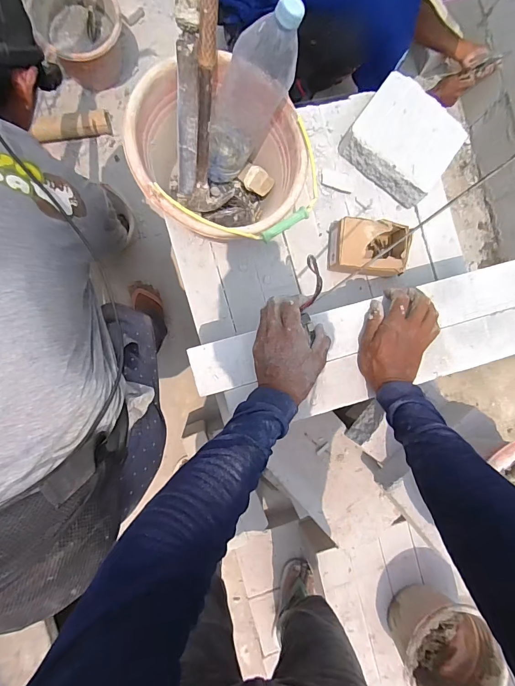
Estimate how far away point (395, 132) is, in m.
0.709
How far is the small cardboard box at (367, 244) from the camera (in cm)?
73.5
